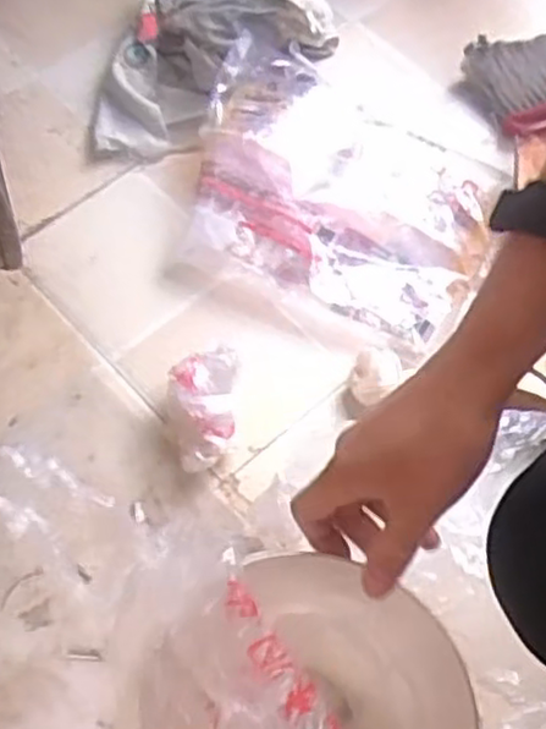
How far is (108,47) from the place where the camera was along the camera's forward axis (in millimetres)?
927

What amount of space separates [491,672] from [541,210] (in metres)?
0.333

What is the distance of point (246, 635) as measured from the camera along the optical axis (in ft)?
1.319

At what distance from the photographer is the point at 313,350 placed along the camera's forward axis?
75.1 cm

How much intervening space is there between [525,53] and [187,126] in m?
0.354

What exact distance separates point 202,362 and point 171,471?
9.2 cm

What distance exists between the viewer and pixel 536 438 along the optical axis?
0.635 metres

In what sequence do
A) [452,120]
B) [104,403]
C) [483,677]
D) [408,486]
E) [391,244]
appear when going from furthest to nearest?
[452,120]
[391,244]
[104,403]
[483,677]
[408,486]

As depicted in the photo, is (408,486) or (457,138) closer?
(408,486)

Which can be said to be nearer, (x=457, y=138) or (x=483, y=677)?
(x=483, y=677)

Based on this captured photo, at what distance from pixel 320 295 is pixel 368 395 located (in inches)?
4.24

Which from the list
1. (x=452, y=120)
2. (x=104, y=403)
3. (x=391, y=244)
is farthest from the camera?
(x=452, y=120)

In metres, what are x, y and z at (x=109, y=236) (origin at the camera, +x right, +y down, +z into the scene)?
(-0.152, -0.114, 0.798)

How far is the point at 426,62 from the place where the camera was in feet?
3.083

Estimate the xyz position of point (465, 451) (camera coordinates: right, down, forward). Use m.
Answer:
(0.093, 0.044, 0.407)

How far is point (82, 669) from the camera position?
0.604 metres

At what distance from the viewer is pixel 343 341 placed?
75.5 centimetres

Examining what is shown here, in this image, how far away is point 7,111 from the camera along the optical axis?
0.851 meters

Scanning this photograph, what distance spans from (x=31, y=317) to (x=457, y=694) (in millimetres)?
491

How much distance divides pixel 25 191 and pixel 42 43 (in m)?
0.202

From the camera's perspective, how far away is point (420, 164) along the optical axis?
81.6 cm

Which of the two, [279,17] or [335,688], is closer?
[335,688]

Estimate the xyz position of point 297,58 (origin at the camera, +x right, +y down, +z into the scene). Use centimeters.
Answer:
(2.4, -29.4, 86.8)
